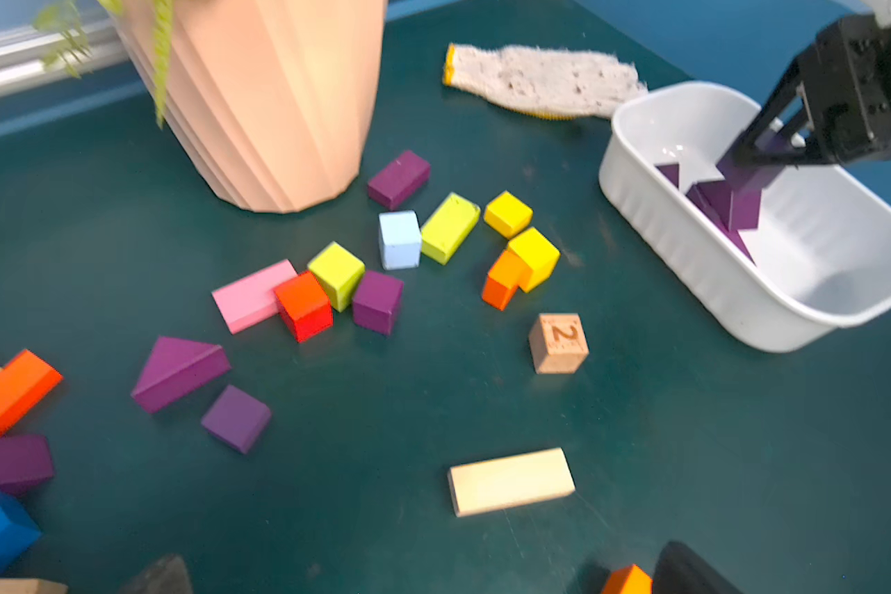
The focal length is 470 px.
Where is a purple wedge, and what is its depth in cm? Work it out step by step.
Pixel: (179, 371)
Opposite edges: (158, 338), (189, 393)
Size in the image = √((189 - 158)² + (393 - 338)²) = 63 px
Real size ≈ 3.8 cm
Distance = focal length · real size / size in the image = 470 · 3.8 / 63 = 28.3 cm
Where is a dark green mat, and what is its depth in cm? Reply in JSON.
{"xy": [698, 418], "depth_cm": 33.3}
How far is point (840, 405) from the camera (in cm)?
35.2
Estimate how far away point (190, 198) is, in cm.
39.3
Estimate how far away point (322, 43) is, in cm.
28.7
